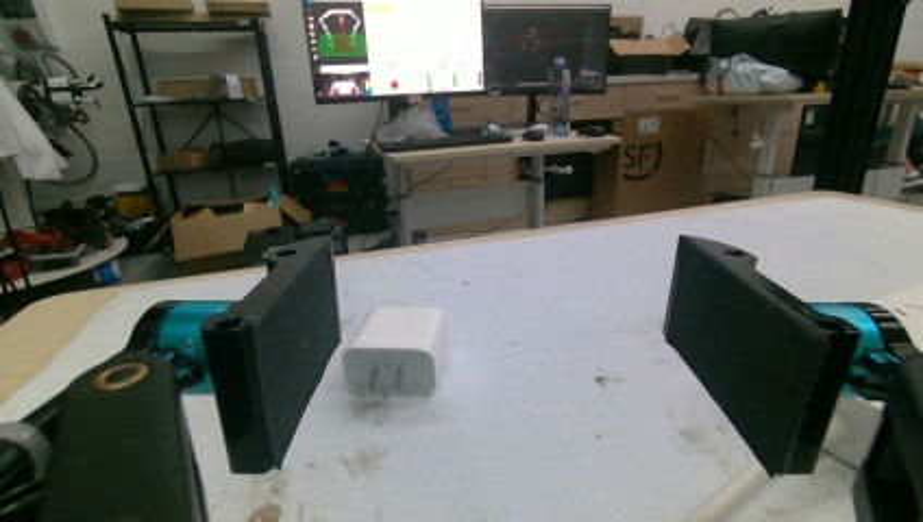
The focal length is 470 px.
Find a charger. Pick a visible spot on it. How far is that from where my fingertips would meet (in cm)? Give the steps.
Where the fingertips would meet: at (502, 292), depth: about 11.4 cm
Charger: at (392, 355), depth: about 23.4 cm
Ahead = object depth - fingertip depth = 23.4 - 11.4 = 12.0 cm
Right of the fingertips: about -4.4 cm
Down from the fingertips: about 3.9 cm
Total distance = sqrt(ahead^2 + right^2 + down^2) = sqrt(12.0^2 + (-4.4)^2 + 3.9^2) = 13.4 cm
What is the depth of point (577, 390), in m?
0.240
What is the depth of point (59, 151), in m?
2.330
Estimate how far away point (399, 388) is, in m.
0.240
